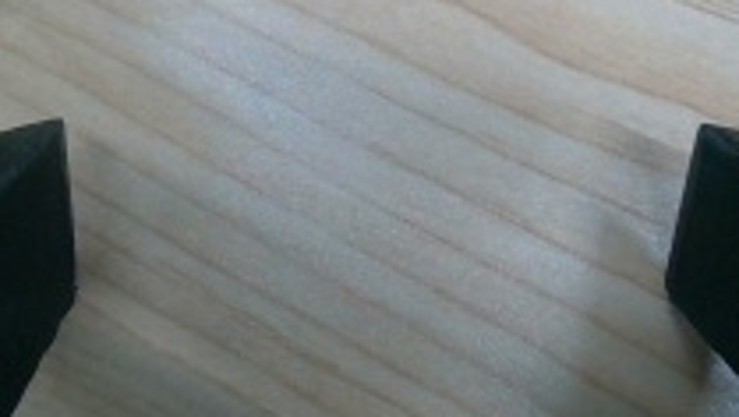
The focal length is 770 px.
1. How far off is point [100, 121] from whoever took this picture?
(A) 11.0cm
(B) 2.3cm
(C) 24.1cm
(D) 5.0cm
(A)
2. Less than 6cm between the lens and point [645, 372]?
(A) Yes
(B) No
(B)
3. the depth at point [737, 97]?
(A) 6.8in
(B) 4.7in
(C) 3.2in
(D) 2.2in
(B)
